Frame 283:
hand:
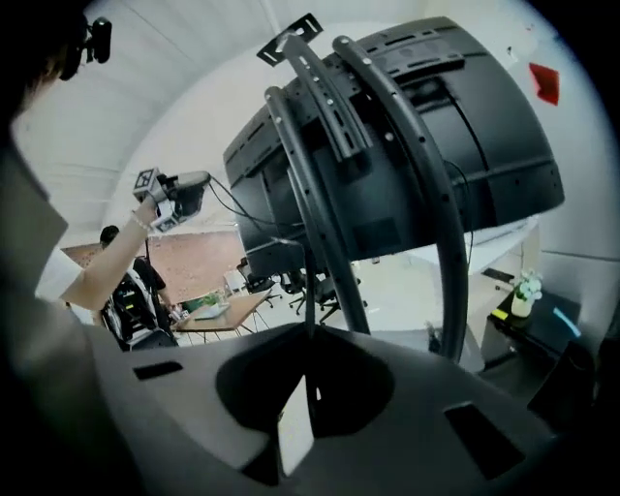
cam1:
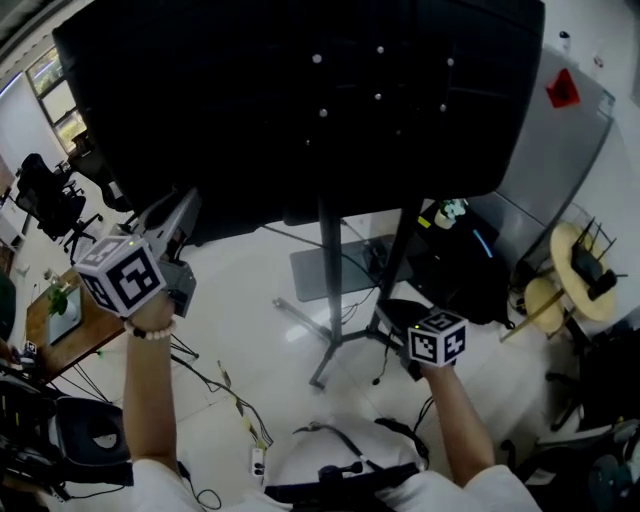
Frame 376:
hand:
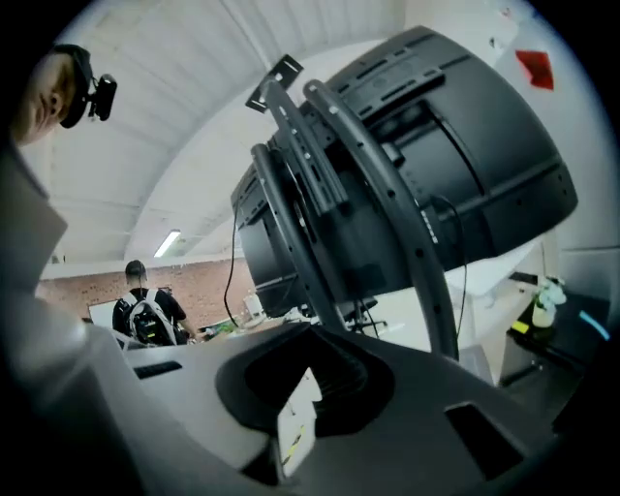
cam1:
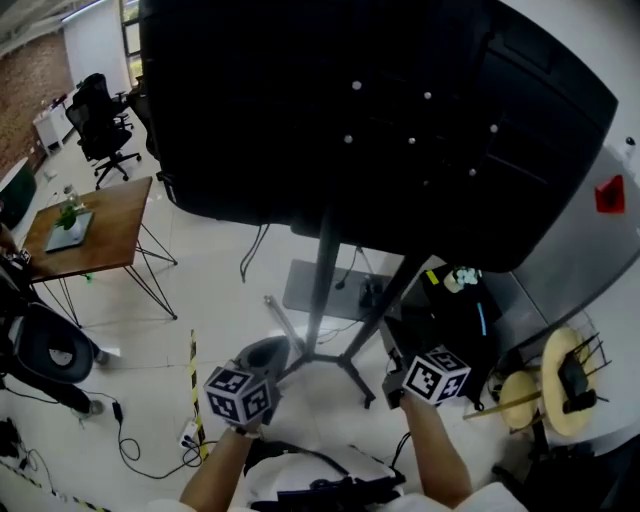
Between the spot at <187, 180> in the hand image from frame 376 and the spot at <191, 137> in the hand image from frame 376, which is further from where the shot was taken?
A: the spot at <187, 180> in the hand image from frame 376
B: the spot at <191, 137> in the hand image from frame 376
A: the spot at <187, 180> in the hand image from frame 376

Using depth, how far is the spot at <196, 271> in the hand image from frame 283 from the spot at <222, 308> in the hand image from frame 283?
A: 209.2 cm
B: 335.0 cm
B: 335.0 cm

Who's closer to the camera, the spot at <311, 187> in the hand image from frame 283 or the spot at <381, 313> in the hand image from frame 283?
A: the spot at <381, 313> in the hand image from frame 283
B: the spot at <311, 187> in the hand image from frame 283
B: the spot at <311, 187> in the hand image from frame 283

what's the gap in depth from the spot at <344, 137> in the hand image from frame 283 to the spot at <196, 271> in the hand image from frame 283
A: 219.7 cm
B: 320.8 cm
B: 320.8 cm

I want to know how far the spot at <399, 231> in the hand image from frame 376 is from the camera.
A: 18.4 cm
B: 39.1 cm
A: 18.4 cm

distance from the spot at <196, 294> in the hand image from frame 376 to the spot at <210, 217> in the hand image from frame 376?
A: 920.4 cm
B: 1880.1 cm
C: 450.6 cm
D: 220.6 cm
D: 220.6 cm

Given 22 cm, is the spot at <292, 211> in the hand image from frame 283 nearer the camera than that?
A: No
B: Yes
A: No

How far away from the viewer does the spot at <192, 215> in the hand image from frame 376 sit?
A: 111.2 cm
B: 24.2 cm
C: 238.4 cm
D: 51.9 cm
C: 238.4 cm

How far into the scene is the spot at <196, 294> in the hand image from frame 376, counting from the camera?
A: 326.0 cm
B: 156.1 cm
A: 326.0 cm

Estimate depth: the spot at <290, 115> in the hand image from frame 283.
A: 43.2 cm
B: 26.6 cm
B: 26.6 cm

